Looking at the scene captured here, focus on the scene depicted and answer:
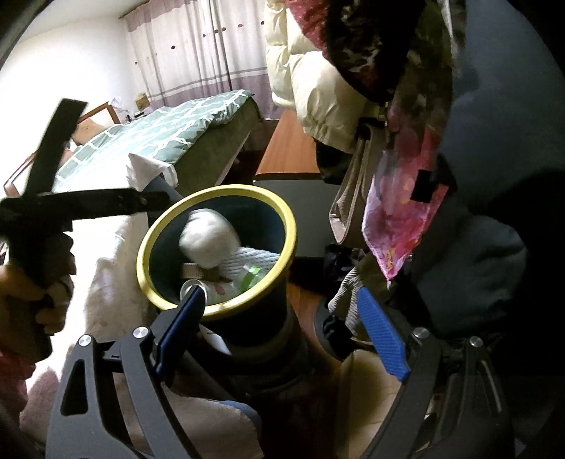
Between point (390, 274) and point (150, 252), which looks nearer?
point (390, 274)

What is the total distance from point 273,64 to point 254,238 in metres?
0.310

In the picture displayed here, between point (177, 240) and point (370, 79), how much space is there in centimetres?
35.5

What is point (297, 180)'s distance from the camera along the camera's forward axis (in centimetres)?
59.9

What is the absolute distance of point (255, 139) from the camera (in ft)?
7.243

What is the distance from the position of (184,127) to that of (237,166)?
0.906 m

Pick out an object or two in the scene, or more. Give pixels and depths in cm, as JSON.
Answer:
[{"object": "white plastic bowl", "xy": [208, 238], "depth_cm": 30.1}]

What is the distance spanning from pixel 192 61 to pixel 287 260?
321.3 centimetres

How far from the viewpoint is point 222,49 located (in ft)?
6.529

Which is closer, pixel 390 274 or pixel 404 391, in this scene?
pixel 404 391

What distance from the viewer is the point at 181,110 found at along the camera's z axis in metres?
1.606

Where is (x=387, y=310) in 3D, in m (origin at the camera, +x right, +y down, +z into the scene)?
(0.049, 0.036, 0.087)

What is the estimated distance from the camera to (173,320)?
3.15 inches

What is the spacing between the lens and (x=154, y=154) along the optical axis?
2.725 feet

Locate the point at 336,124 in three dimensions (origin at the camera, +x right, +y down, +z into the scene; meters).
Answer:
(0.066, -0.124, 0.225)

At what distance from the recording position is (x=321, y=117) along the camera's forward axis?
8.89 inches

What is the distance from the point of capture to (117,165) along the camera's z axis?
0.380 metres

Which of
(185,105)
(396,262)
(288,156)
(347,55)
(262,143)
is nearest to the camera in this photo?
(347,55)
